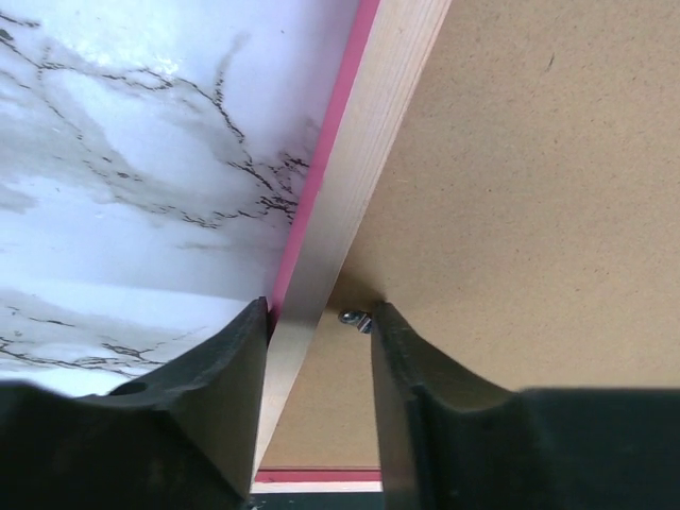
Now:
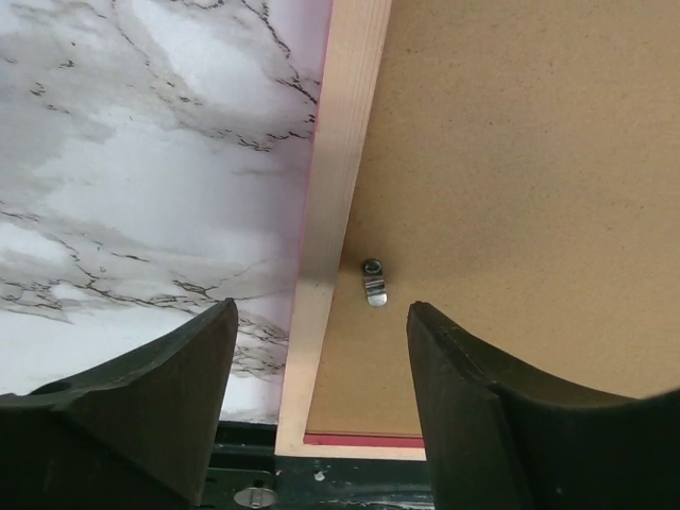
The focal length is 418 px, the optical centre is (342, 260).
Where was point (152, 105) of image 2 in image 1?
[84, 178]
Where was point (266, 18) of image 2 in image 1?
[219, 104]
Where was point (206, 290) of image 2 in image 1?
[140, 353]
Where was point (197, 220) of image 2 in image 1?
[132, 289]
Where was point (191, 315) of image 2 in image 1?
[123, 375]
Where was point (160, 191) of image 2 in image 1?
[91, 261]
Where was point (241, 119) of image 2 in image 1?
[187, 197]
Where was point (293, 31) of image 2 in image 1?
[249, 118]
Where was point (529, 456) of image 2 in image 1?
on the gripper
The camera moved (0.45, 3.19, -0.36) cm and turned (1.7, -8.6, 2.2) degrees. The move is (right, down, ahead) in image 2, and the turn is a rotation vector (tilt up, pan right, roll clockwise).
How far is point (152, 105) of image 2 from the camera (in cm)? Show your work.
Same point in image 1: (84, 178)
Lens distortion: small
Corrected for the turn = (84, 178) rotated by (-1.7, 8.6, -2.2) degrees = (162, 204)
Shift in y = 204 − 105 = 99 px
Pixels from centre = 204 − 260 = -56 px
Depth = (focal length × move down − pixels from centre × move ahead) ÷ shift = (418 × 3.19 − (-56) × (-0.36)) ÷ 99 = (1333.42 − 20.16) ÷ 99 = 1313.26 ÷ 99 = 13.3 cm
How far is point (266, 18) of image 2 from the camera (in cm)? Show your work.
Same point in image 1: (219, 104)
Lens distortion: small
Corrected for the turn = (219, 104) rotated by (-1.7, 8.6, -2.2) degrees = (280, 126)
Shift in y = 126 − 18 = 108 px
Pixels from centre = 126 − 260 = -134 px
Depth = (focal length × move down − pixels from centre × move ahead) ÷ shift = (418 × 3.19 − (-134) × (-0.36)) ÷ 108 = (1333.42 − 48.24) ÷ 108 = 1285.18 ÷ 108 = 11.9 cm
